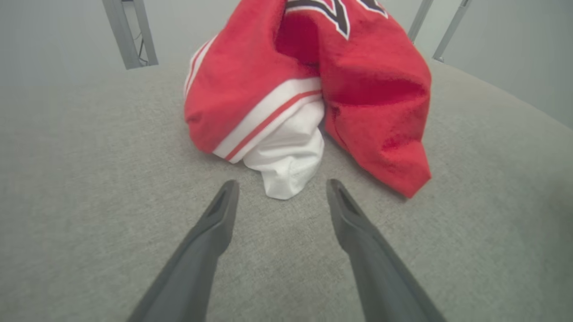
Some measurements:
The camera sees the point at 77,141 at a depth of 15.6 cm.
Looking through the camera, the garment at 304,85 is about 14.2 cm away.
Of the point at 182,137 and the point at 182,224, the one nearer the lens is the point at 182,224.
The range from the camera to the point at 207,261 is 7.2 cm.
Depth-wise, of the point at 329,308 and the point at 453,239, the nearer is the point at 329,308.
The estimated depth of the point at 525,158 from the camera is 23.4 cm.
Between the point at 329,308 and the garment at 304,85, the distance is 12.9 cm.
